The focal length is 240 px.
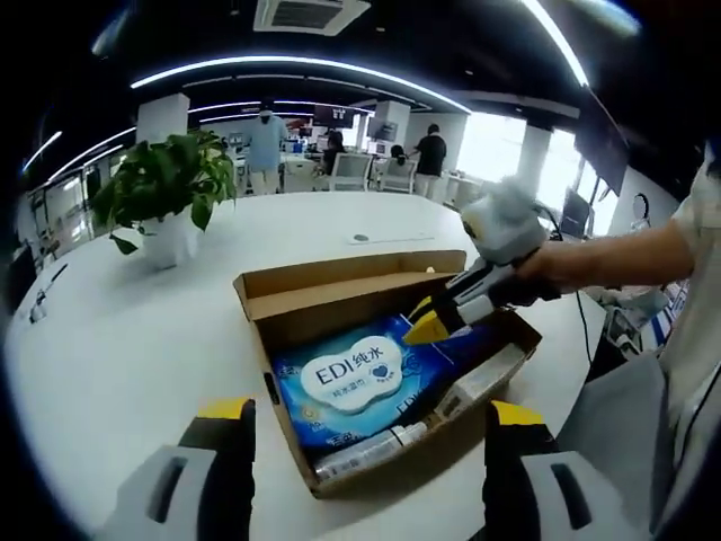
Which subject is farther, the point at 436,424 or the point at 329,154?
the point at 329,154

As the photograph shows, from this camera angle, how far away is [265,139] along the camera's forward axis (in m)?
1.981

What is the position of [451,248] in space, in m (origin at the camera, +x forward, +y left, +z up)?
(0.658, -0.232, 0.134)

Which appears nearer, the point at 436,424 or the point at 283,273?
the point at 436,424

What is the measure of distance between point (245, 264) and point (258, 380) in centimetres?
28.6

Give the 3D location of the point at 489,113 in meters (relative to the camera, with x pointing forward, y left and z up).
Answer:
(3.472, -2.499, 3.847)

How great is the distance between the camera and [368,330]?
0.274 metres

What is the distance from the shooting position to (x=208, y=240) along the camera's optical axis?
507 mm

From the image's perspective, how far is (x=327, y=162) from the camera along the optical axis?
2.368m

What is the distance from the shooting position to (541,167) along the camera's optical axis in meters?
3.018

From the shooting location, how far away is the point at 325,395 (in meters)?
0.205

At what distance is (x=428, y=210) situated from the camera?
3.336 ft

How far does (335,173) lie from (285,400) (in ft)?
8.552

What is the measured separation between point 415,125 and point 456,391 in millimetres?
6595

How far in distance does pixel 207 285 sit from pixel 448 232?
2.426 ft

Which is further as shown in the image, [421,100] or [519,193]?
[421,100]

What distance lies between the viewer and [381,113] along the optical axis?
15.408ft
